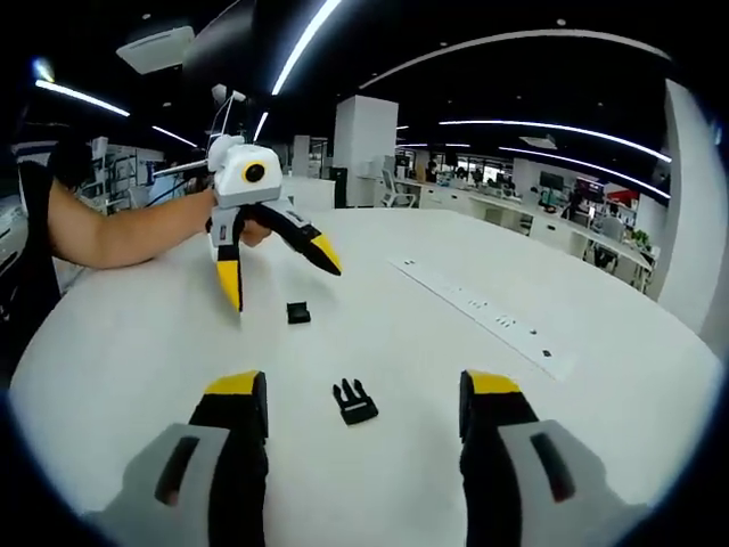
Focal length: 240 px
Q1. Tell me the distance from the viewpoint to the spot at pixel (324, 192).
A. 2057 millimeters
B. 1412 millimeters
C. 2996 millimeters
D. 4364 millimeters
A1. A

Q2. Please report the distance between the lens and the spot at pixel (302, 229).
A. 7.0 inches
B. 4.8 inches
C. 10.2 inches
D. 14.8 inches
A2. C

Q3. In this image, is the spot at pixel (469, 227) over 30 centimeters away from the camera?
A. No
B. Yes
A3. B

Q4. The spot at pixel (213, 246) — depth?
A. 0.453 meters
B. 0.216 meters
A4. B

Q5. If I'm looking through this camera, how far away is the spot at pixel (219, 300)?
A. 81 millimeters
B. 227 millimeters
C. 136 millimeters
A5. B

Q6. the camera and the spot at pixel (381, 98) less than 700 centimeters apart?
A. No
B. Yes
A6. B

